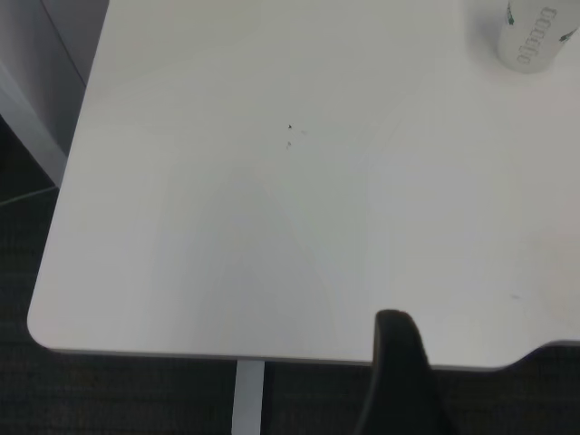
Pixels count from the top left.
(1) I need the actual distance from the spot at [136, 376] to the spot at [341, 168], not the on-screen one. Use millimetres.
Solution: roughly 1018 millimetres
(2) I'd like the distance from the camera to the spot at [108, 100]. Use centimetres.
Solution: roughly 60.5 centimetres
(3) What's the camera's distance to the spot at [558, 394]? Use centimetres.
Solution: roughly 128.4 centimetres
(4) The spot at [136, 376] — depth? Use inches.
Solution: roughly 53.9 inches
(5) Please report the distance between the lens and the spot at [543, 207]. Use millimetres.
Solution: roughly 531 millimetres
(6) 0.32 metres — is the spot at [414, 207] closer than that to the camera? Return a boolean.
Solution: false
